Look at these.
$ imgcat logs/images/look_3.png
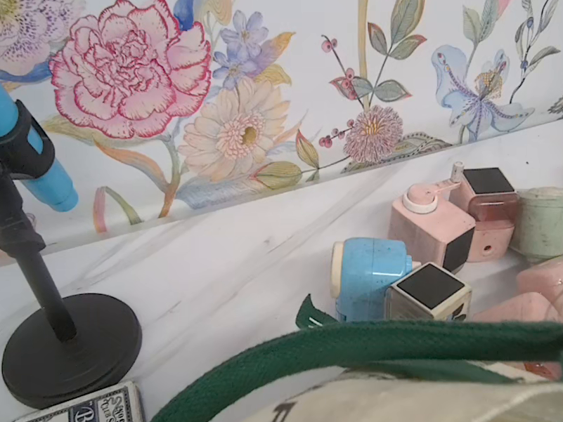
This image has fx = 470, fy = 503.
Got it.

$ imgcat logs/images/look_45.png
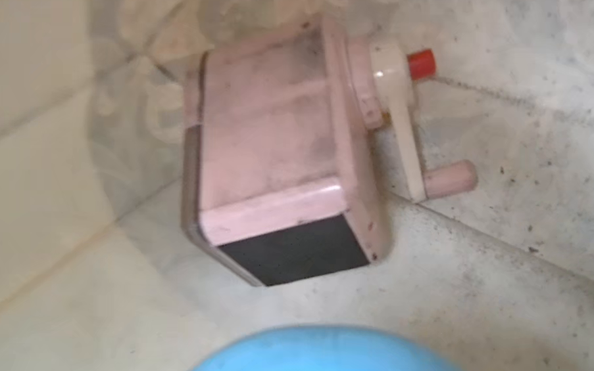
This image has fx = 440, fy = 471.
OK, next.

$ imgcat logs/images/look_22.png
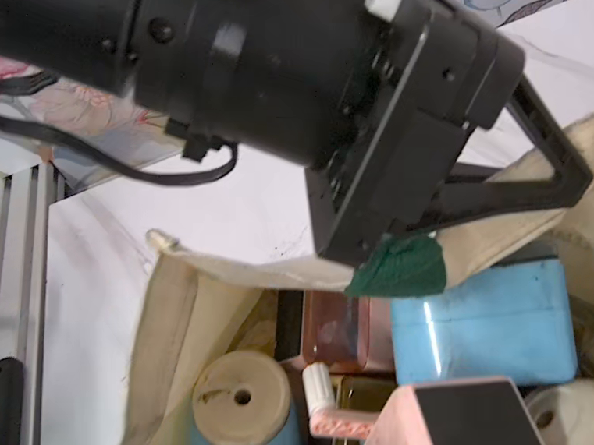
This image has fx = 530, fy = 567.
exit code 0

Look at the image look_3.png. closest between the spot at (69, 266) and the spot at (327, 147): The spot at (69, 266).
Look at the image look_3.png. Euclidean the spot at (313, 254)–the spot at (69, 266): 25.5 centimetres.
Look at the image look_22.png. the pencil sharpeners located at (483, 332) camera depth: 20.1 centimetres.
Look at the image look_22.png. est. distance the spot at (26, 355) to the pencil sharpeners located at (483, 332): 42.5 centimetres.
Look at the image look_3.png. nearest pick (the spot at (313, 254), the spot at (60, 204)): The spot at (60, 204).
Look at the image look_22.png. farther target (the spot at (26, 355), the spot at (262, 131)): The spot at (26, 355).
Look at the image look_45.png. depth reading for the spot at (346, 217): 13.7 centimetres.
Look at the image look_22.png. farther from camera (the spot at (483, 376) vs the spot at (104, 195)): The spot at (104, 195).
